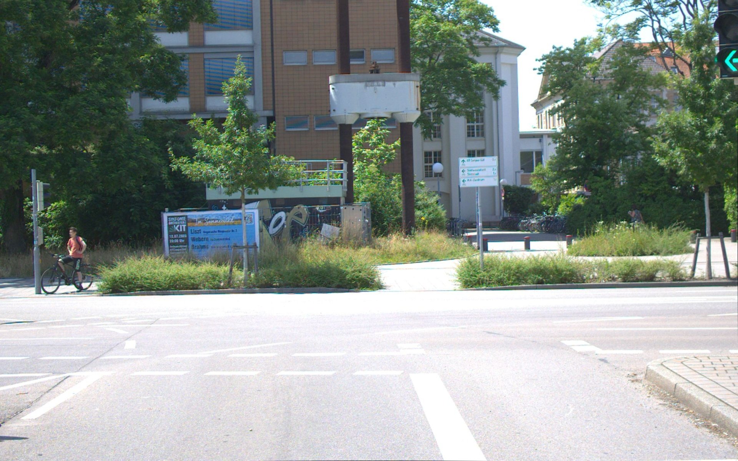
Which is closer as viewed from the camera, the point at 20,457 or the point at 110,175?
the point at 20,457

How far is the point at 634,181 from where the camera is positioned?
222 ft

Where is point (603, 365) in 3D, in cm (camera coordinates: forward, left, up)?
(1221, -220, -128)

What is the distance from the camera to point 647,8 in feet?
215

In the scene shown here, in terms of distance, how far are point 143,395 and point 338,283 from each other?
24.1m

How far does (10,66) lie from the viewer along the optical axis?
5181cm

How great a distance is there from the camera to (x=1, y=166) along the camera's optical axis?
44.7m

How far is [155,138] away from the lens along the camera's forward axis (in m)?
48.2

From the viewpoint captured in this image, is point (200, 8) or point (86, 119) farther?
point (200, 8)

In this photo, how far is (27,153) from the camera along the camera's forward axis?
44499mm

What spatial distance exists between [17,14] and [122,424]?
37.7 m

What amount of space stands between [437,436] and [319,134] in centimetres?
6487

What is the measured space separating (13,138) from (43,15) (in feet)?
14.6

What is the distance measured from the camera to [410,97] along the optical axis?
169 ft

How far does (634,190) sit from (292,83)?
1975 centimetres

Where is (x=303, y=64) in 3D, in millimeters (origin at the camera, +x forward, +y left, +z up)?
(73090, 3505, 8911)

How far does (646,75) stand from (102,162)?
102 feet

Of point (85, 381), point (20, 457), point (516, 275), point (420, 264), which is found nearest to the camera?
point (20, 457)

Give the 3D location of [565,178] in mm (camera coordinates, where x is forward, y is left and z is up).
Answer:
(73363, -11093, 2612)

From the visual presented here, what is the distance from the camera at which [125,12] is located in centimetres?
5934

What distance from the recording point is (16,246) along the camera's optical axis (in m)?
50.6

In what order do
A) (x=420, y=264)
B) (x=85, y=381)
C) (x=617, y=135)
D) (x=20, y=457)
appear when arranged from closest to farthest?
(x=20, y=457) < (x=85, y=381) < (x=420, y=264) < (x=617, y=135)

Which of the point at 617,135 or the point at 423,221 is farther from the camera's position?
the point at 617,135
